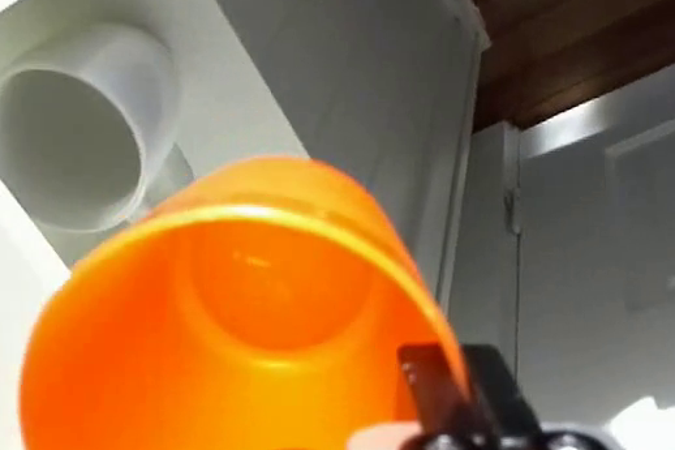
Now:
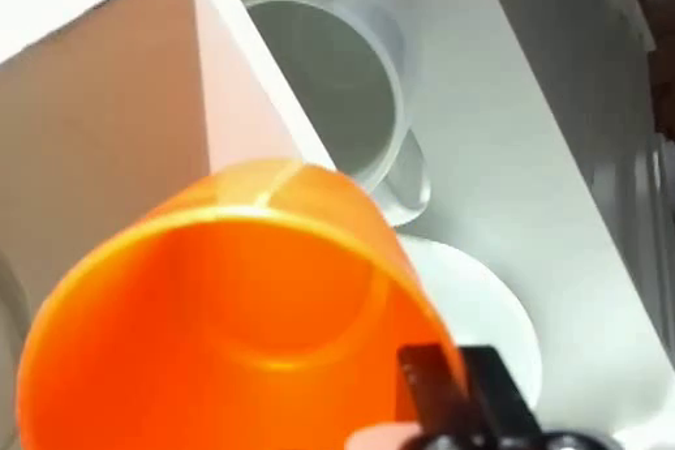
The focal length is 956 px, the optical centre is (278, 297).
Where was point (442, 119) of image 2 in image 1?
[214, 145]
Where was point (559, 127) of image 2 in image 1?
[308, 150]
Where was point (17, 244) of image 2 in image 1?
out of view
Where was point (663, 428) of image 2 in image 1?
hidden
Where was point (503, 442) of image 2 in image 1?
on the gripper
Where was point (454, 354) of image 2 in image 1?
on the gripper
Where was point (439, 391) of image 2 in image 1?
on the gripper
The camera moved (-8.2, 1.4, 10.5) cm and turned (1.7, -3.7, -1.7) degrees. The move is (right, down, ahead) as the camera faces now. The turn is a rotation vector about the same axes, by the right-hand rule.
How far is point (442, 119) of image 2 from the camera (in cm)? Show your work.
In image 1: (214, 145)
Lens distortion: small
Corrected for the turn = (214, 145) rotated by (-1.7, 3.7, 1.7) degrees = (280, 173)
Parallax in x = 280 - 442 = -162 px
Pixels from centre = 280 - 278 = 2 px
Depth = (focal length * move right - pixels from centre * move ahead) / parallax = (956 * (-8.2) - 2 * 10.5) / (-162) = (-7839.2 - 21) / (-162) = -7860.2 / (-162) = 48.5 cm
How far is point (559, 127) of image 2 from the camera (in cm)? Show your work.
In image 1: (308, 150)
Lens distortion: small
Corrected for the turn = (308, 150) rotated by (-1.7, 3.7, 1.7) degrees = (374, 180)
Parallax in x = 374 - 559 = -185 px
Pixels from centre = 374 - 278 = 96 px
Depth = (focal length * move right - pixels from centre * move ahead) / parallax = (956 * (-8.2) - 96 * 10.5) / (-185) = (-7839.2 - 1008) / (-185) = -8847.2 / (-185) = 47.8 cm
